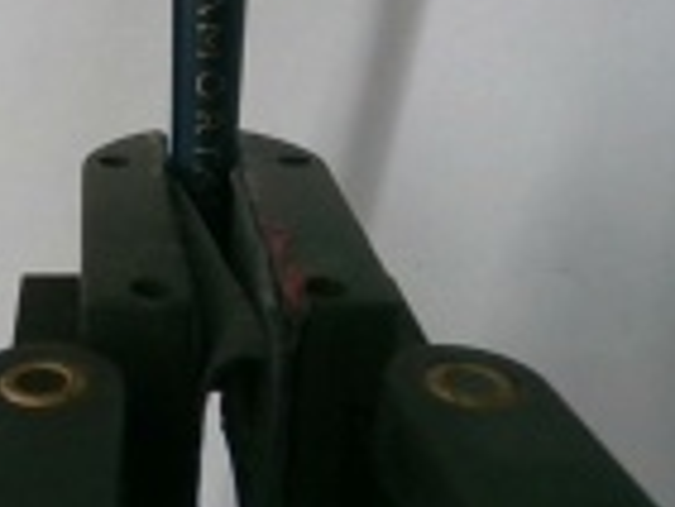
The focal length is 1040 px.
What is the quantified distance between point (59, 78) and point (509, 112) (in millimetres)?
89

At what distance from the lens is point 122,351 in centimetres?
7.6

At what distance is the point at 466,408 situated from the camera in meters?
0.073

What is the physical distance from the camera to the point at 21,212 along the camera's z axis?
18.3cm

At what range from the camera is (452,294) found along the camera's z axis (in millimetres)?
132

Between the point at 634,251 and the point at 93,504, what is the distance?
0.077m

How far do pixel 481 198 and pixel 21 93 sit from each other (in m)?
0.099

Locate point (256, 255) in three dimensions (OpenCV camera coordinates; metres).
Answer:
(-0.007, 0.000, 0.087)

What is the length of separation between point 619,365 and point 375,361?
4.7cm

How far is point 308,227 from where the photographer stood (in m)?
0.088

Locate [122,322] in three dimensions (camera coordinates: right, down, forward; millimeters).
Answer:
(-16, 5, 76)

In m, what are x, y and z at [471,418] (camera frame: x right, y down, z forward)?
(0.008, 0.011, 0.072)

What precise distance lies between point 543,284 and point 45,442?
0.074 m

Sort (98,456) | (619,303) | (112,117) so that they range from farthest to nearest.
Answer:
(112,117), (619,303), (98,456)

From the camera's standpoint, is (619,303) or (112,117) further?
(112,117)

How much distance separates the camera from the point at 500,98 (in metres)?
0.134

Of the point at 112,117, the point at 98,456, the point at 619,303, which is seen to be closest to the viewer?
the point at 98,456

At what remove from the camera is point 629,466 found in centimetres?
11.7

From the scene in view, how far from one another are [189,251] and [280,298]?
0.014 m

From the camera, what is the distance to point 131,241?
0.278 ft

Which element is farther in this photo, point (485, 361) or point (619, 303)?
point (619, 303)

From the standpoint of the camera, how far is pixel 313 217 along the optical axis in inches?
3.50
